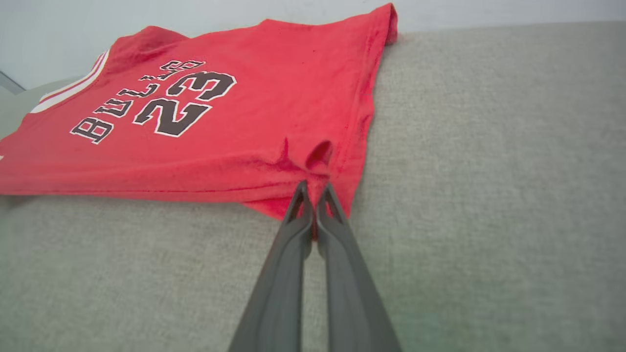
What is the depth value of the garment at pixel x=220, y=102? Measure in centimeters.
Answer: I'd say 21.5 centimeters.
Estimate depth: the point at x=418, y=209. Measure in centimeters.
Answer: Depth: 12.5 centimeters.
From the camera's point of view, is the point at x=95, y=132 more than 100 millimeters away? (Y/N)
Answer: Y
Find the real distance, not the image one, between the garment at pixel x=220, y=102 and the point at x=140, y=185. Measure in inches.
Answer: It comes to 3.8 inches.
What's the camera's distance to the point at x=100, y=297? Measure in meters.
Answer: I'd estimate 0.128 meters.
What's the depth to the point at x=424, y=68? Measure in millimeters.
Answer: That's 194 millimeters.
